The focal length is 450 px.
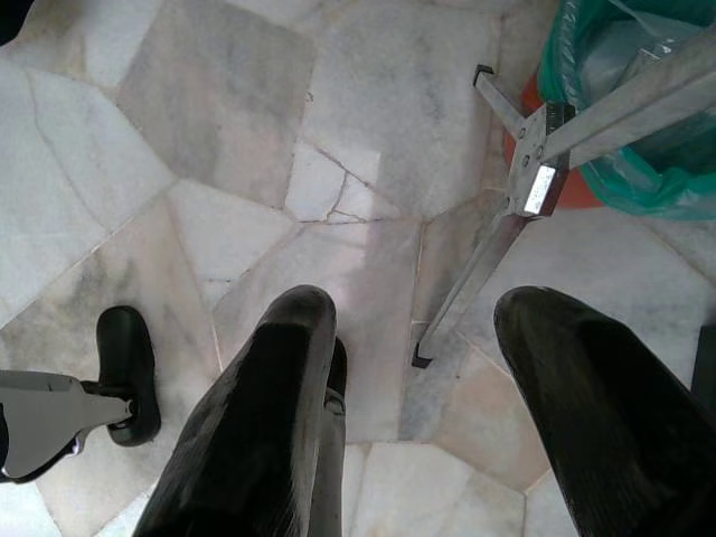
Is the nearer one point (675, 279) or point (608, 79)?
point (608, 79)

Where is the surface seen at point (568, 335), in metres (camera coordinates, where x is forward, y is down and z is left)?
(0.076, 0.012, -0.035)

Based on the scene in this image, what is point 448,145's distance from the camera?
2.117 feet

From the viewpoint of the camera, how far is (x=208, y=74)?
647 millimetres

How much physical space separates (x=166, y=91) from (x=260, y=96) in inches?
5.37

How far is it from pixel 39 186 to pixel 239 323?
0.354 meters

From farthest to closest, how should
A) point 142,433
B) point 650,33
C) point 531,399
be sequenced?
1. point 142,433
2. point 650,33
3. point 531,399

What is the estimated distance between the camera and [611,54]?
470 millimetres

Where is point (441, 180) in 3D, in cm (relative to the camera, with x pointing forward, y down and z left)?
(64.6, -11.8, -11.8)

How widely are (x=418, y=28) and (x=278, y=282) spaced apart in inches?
16.29

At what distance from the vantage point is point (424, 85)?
2.114 feet

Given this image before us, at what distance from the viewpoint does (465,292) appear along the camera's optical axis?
46.8 cm

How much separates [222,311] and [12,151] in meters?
0.383

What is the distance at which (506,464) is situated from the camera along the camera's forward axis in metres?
0.649

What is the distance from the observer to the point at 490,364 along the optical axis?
2.118 ft

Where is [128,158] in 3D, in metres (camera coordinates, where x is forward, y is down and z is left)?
(0.652, -0.152, 0.333)

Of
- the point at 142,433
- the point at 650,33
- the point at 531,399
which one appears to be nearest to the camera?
the point at 531,399

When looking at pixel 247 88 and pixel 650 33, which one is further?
pixel 247 88

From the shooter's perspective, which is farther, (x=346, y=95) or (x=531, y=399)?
(x=346, y=95)

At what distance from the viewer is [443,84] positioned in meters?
0.644

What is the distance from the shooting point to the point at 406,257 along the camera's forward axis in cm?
64.7

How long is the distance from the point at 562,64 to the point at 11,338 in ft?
2.565

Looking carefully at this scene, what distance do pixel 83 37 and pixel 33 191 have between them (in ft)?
0.770
